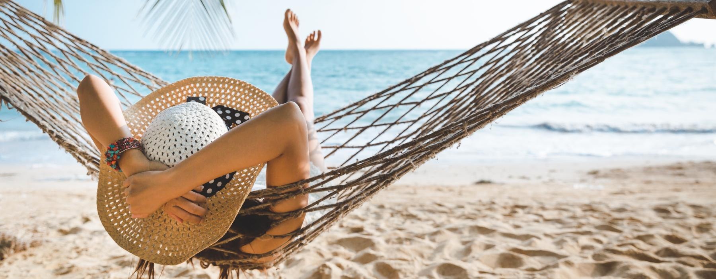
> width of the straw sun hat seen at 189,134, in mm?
420mm
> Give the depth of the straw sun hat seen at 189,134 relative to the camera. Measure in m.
1.232m
